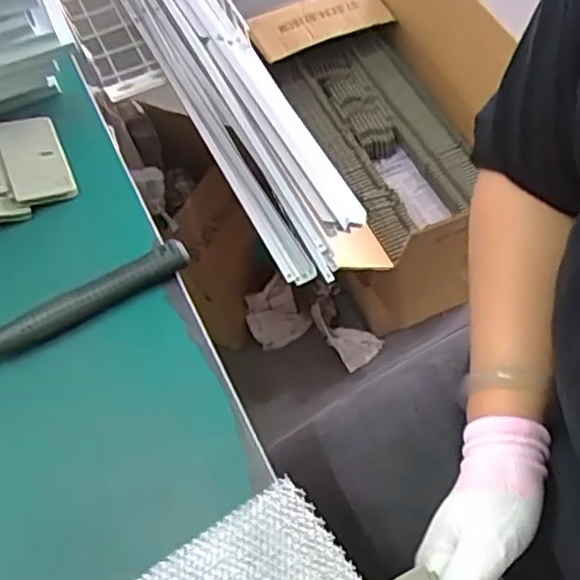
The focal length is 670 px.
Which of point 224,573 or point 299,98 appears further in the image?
point 299,98

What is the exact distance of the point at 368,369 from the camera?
4.005 ft

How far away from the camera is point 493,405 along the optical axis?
1.309 ft

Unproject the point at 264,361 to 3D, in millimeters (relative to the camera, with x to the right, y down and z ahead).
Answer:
(-41, 140, 1308)

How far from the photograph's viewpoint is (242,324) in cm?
127.2

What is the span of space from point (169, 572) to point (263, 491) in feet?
0.21

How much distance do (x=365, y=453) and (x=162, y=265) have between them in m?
0.22

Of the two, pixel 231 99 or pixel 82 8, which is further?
pixel 82 8

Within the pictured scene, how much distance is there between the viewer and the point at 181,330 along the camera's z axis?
0.47 meters

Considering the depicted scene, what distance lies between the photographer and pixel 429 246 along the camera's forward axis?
877 millimetres

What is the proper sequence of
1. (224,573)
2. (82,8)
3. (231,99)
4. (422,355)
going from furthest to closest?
1. (82,8)
2. (231,99)
3. (422,355)
4. (224,573)

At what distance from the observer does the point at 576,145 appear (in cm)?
30.6

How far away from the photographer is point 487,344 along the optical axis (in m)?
0.41

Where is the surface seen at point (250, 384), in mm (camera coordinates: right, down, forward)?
(-67, 184, 1306)

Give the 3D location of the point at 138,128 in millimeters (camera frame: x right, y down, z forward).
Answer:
(-249, -273, 1284)

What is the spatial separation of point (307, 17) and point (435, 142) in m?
0.31

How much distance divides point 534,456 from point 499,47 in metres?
0.93

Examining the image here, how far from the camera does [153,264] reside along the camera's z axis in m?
0.48

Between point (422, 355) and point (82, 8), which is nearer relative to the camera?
point (422, 355)

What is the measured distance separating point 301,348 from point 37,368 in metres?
0.87

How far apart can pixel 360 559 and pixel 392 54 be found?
0.90 m

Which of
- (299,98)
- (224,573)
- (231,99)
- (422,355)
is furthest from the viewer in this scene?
(299,98)

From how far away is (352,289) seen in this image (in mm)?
1260
